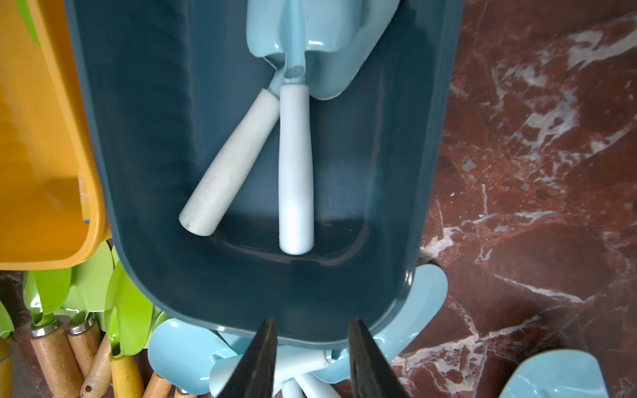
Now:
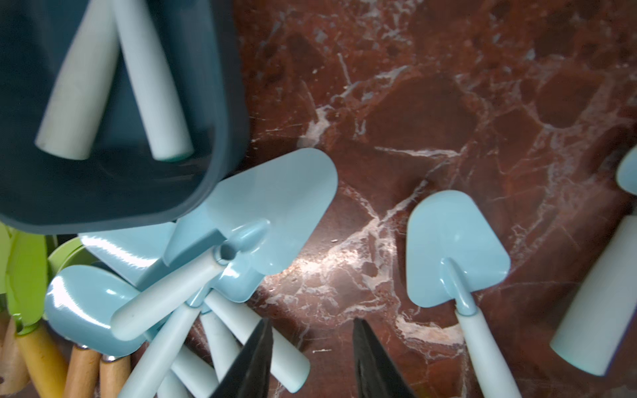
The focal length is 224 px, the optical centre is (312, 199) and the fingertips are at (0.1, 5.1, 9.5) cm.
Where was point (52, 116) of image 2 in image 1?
[201, 201]
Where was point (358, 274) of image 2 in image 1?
[442, 377]
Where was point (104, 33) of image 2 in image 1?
[261, 134]
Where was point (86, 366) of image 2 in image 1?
[162, 391]
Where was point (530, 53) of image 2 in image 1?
out of view
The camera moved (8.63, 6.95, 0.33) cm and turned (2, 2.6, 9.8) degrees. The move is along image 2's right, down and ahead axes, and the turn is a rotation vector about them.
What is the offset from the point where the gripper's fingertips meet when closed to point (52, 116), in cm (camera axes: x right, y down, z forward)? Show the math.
In image 1: (201, 201)
Lens distortion: small
Without the rotation = (201, 201) rotated by (-2, -2.6, -9.8) degrees = (191, 229)
Shift in x = 191 − 52 = 139 px
Pixels from centre = 191 − 312 = -121 px
Depth = (focal length × move right − pixels from centre × move ahead) / shift = (224 × 8.63 − (-121) × 0.33) / 139 = (1933.12 − (-39.93)) / 139 = 1973.05 / 139 = 14.2 cm
Right of the camera ≈ -16.6 cm
Down from the camera ≈ -4.9 cm
From the fingertips = (right, down, depth) − fingertips = (-16.6, -4.9, 14.2) − (0.1, 5.1, 9.5) = (-16.7, -10.0, 4.7) cm
Between the fingers? no
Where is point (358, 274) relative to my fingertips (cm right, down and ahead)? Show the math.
In image 1: (442, 377)
Lens distortion: small
Without the rotation = (442, 377) rotated by (-2, -2.6, -9.8) degrees = (461, 361)
Shift in x = 461 − 358 = 103 px
Pixels from centre = 461 − 312 = 149 px
Depth = (focal length × move right − pixels from centre × move ahead) / shift = (224 × 8.63 − 149 × 0.33) / 103 = (1933.12 − 49.17) / 103 = 1883.95 / 103 = 18.3 cm
Right of the camera ≈ 3.8 cm
Down from the camera ≈ 5.7 cm
From the fingertips = (right, down, depth) − fingertips = (3.8, 5.7, 18.3) − (0.1, 5.1, 9.5) = (3.7, 0.6, 8.8) cm
Between the fingers? no
